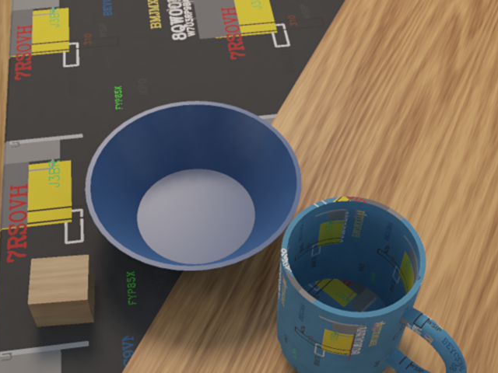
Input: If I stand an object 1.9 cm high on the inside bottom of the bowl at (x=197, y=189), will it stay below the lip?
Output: yes
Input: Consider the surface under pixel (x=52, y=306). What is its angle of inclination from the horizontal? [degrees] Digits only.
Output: 89
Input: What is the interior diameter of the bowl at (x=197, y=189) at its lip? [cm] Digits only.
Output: 12.5
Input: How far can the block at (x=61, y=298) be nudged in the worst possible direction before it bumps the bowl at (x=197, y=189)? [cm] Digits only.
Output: 1.6
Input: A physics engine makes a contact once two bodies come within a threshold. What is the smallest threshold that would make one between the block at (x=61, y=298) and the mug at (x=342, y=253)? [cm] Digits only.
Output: 10.6
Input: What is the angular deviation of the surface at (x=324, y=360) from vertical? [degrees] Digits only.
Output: 1
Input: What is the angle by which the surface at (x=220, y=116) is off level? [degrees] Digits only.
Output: 58
